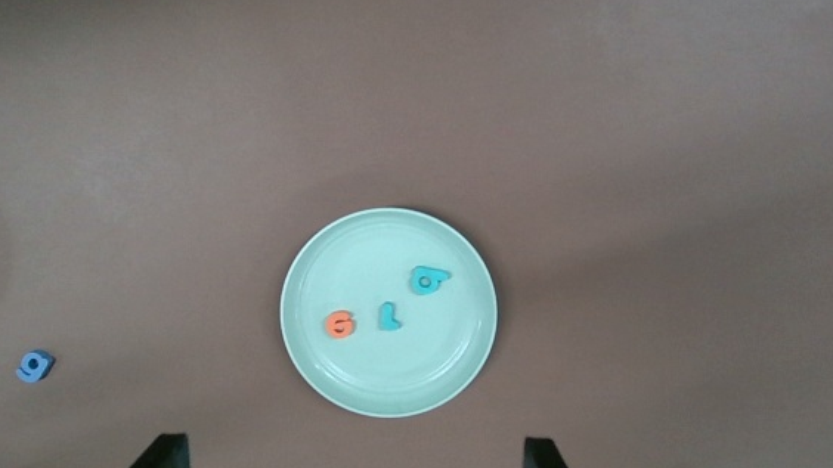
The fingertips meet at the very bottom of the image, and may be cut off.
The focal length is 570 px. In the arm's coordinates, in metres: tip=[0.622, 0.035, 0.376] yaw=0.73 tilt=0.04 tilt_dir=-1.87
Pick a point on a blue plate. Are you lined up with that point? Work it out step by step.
Blue plate: at (387, 298)
Going straight down, the gripper lands at: (398, 252)
Error right in the picture ≈ -0.010 m
Error up in the picture ≈ -0.044 m
Picture right, in the arm's axes = (cos(yaw), sin(yaw)) = (cos(0.73), sin(0.73)) = (0.745, 0.667)
Picture up, in the arm's axes = (-sin(yaw), cos(yaw)) = (-0.667, 0.745)
Move = error right × picture right + error up × picture up = -0.010 × (0.745, 0.667) + (-0.044) × (-0.667, 0.745) = (0.022, -0.039) m
New position = tip + move = (0.622, 0.035) + (0.022, -0.039) = (0.644, -0.004) m
Distance to move = √(0.022² + (-0.039)²) = 0.045 m
Lined up (within 0.02 m)? 0.045 ≥ 0.02, so no
